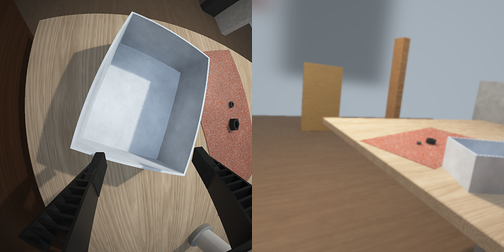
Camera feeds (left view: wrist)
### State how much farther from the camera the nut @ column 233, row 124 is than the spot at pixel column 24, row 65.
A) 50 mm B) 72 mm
A

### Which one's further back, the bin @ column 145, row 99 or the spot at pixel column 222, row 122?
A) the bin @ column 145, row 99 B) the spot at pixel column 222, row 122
B

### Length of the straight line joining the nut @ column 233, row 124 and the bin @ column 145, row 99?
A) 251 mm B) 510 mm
A

